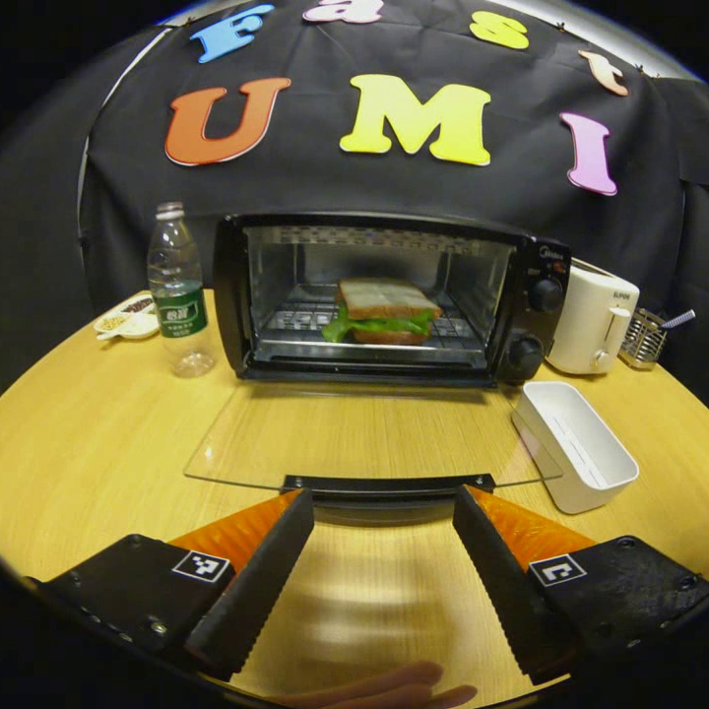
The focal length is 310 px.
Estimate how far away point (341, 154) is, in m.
0.550
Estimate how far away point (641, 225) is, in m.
0.609
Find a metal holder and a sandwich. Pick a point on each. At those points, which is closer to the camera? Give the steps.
Metal holder: at (647, 336), depth ≈ 40.5 cm
Sandwich: at (384, 313), depth ≈ 31.0 cm
Depths: 31.0 < 40.5
Closer: sandwich
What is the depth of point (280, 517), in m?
0.110
